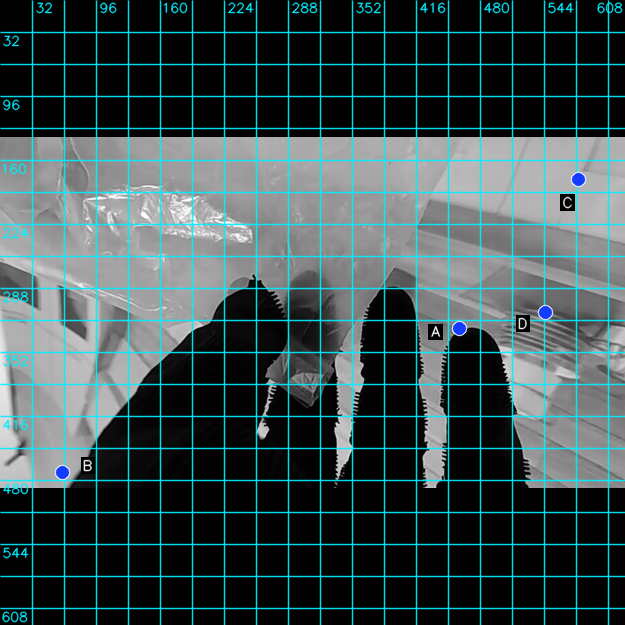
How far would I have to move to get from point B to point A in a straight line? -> 1101 mm
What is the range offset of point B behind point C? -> 650 mm
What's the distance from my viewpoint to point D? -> 321 mm
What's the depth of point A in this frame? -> 364 mm
